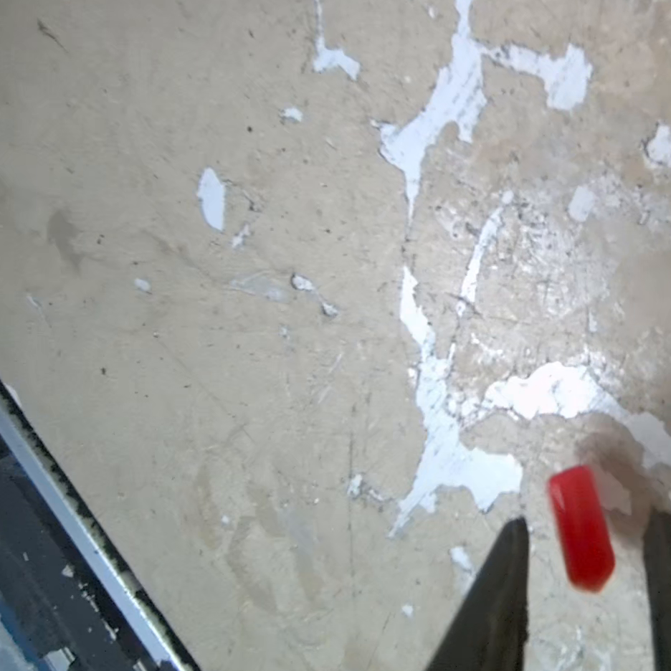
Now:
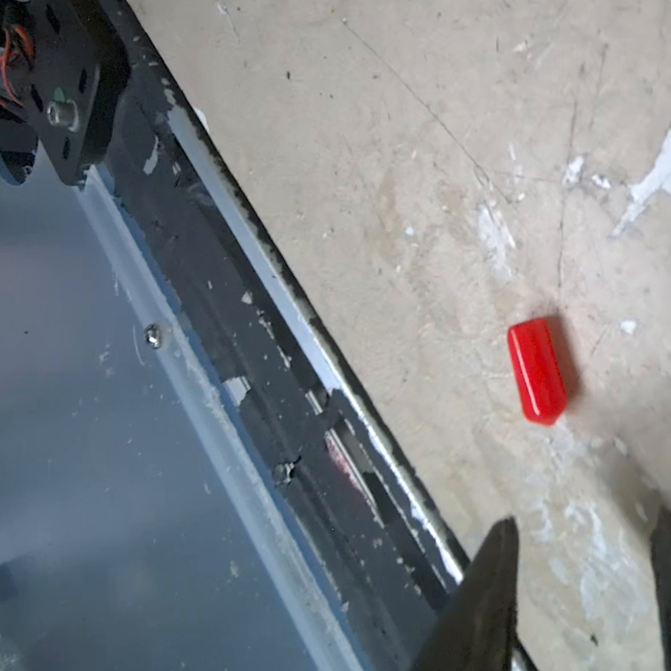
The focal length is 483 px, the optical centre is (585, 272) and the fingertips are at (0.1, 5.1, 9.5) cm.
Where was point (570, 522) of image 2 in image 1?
out of view
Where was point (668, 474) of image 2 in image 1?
out of view
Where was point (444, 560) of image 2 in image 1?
out of view
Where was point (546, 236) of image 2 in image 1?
[339, 534]
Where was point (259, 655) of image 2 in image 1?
out of view
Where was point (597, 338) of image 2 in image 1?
[385, 619]
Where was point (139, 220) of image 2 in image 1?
out of view
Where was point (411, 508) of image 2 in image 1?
out of view
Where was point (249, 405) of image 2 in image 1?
out of view
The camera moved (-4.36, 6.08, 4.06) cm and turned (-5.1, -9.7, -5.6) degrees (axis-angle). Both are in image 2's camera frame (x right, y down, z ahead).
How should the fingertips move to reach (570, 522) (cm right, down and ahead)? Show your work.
Same point in image 1: out of view, so can't triangulate
Estimated depth ~ 12.4 cm
Right of the camera ~ -0.4 cm
Down from the camera ~ 6.0 cm
From the fingertips = (right, down, depth) - fingertips = (-0.4, 6.0, 12.4) - (0.1, 5.1, 9.5) = (-0.5, 0.9, 2.9) cm
Between the fingers? no
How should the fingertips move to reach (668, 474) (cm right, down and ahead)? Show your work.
Same point in image 1: out of view, so can't triangulate
Estimated depth ~ 11.0 cm
Right of the camera ~ 1.9 cm
Down from the camera ~ 4.3 cm
From the fingertips = (right, down, depth) - fingertips = (1.9, 4.3, 11.0) - (0.1, 5.1, 9.5) = (1.8, -0.8, 1.5) cm
Between the fingers? no
